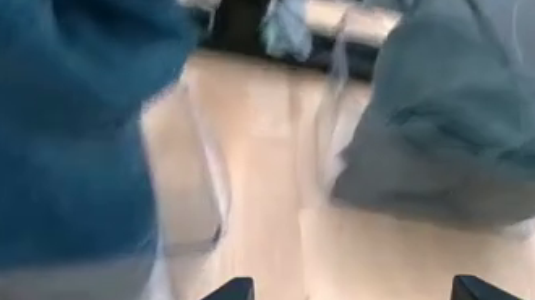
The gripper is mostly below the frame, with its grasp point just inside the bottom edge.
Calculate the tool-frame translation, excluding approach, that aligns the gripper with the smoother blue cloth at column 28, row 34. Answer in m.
The sideways and vertical offset from the gripper's axis to the smoother blue cloth at column 28, row 34 is 0.12 m left and 0.05 m up.

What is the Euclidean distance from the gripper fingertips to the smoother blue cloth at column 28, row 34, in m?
The distance from the fingertips to the smoother blue cloth at column 28, row 34 is 0.18 m.

